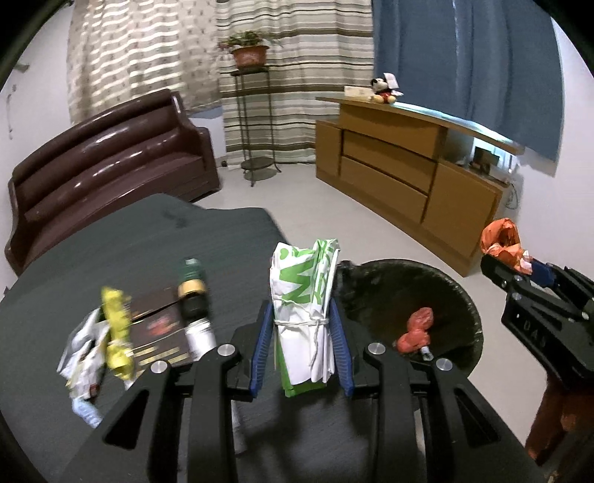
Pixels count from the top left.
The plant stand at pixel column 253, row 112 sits 163.1 cm from the camera.
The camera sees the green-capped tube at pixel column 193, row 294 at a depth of 18.3 cm.
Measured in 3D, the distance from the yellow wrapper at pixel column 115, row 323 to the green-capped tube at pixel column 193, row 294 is 8.7 cm.
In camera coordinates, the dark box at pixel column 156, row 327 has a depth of 15.0 cm.
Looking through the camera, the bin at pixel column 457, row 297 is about 29.7 cm away.
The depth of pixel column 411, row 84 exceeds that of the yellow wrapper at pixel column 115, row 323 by 93.2 cm.
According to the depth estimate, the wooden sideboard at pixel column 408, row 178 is 99.1 cm from the camera.
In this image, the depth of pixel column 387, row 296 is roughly 36.3 cm.
